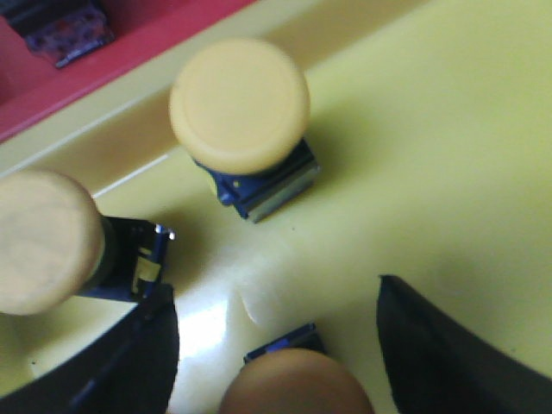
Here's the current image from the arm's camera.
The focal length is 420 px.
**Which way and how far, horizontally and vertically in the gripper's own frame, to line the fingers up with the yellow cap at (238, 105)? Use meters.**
It's 0.013m left and 0.053m up.

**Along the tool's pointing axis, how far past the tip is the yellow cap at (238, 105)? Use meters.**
Something like 0.019m.

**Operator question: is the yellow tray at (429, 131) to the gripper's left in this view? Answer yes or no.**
no

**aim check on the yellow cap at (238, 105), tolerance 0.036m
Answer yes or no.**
no

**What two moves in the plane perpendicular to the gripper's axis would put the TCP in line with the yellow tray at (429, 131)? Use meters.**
You'd move 0.066m right and 0.031m up.

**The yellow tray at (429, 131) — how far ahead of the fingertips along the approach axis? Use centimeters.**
Approx. 9.1cm.

